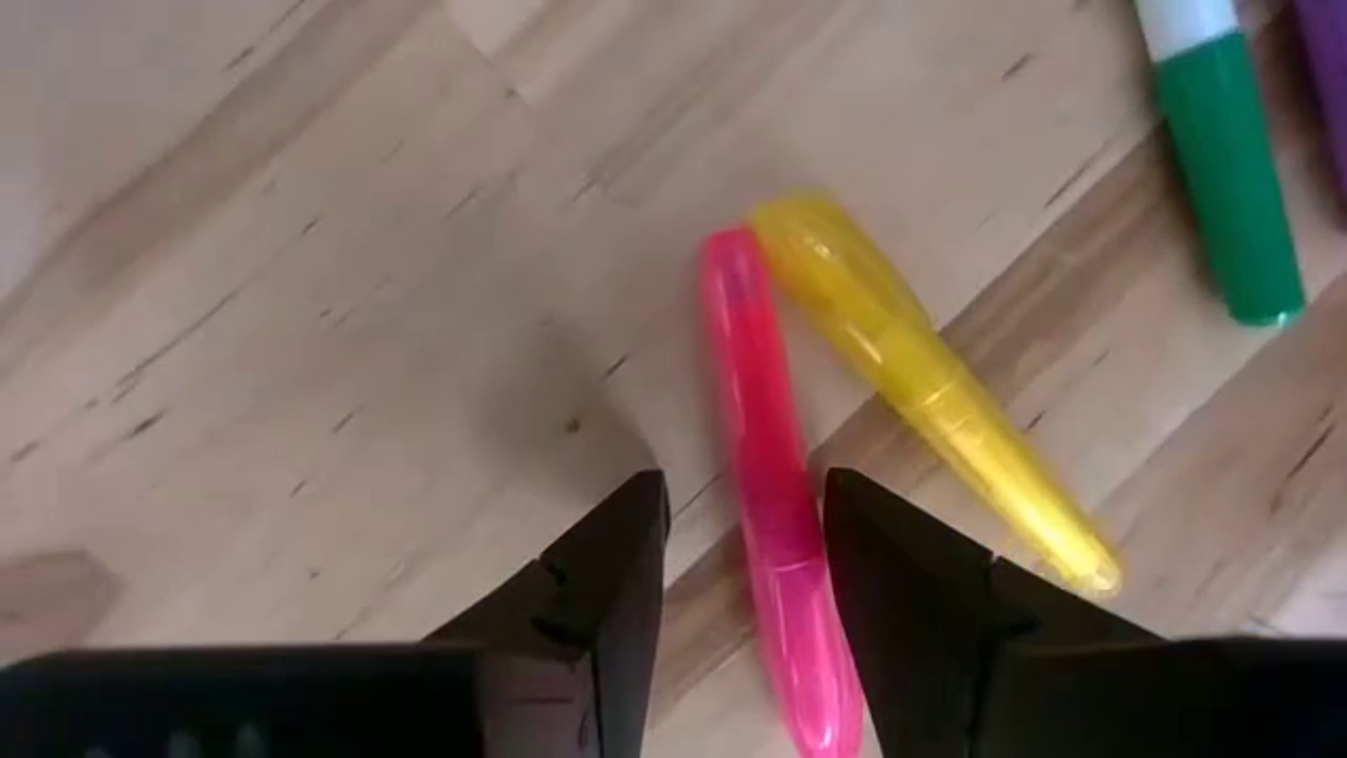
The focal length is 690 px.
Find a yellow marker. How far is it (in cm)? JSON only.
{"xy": [925, 411], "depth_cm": 10.8}
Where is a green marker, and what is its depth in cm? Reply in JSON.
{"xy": [1219, 180], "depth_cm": 10.9}
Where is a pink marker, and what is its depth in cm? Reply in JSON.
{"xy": [762, 455], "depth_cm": 10.5}
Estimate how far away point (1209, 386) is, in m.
0.121
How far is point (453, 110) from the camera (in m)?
0.099
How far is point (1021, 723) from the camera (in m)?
0.054
